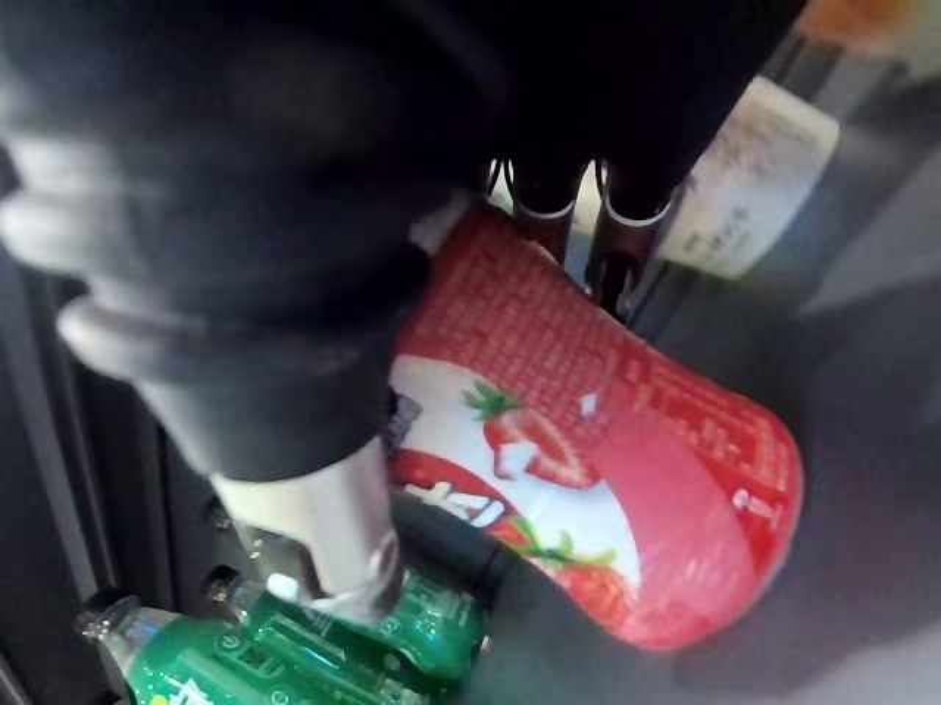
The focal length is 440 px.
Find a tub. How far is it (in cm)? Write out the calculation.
Location: (618, 470)
Edges: (495, 538), (642, 340)
Apparent span = √((642 - 495)² + (538 - 340)²) = 247 px
Actual span ≈ 5.3 cm
Depth = focal length × actual span / apparent span = 440 × 5.3 / 247 = 9.4 cm
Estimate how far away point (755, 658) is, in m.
0.089
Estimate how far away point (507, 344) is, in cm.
8.6
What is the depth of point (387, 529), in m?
0.083
